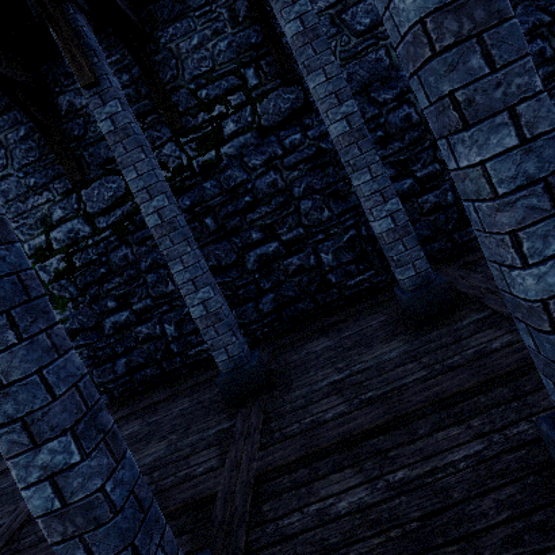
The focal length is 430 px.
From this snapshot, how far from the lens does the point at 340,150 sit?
4.94 meters

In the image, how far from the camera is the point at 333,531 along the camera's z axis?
284 centimetres

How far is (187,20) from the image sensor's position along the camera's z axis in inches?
277

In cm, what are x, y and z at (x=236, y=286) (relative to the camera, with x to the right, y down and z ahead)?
(-70, 12, 732)

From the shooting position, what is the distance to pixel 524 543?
2.22 meters

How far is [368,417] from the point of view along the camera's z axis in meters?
3.77

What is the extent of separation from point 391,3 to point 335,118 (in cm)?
316

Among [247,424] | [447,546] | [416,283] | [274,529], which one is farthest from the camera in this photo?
[416,283]

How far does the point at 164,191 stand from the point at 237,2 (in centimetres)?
413

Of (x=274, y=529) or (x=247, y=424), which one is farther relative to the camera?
(x=247, y=424)

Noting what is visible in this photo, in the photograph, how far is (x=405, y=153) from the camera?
269 inches

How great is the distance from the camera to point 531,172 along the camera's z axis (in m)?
1.70

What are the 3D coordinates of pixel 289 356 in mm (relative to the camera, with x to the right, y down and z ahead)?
(154, 1082, 6190)

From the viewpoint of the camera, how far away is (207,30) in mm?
7043

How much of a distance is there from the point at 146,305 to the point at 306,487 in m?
5.21

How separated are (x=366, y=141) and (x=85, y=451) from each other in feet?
13.5

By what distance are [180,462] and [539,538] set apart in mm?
3411

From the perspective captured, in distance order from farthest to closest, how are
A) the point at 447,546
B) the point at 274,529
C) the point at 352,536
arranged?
1. the point at 274,529
2. the point at 352,536
3. the point at 447,546

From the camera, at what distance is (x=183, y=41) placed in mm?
7092

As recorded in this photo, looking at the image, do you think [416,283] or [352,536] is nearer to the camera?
[352,536]

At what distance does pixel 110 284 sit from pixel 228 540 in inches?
224

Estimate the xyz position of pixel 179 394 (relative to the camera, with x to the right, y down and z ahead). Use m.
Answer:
(-1.53, 1.78, 6.85)

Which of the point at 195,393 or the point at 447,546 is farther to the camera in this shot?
the point at 195,393
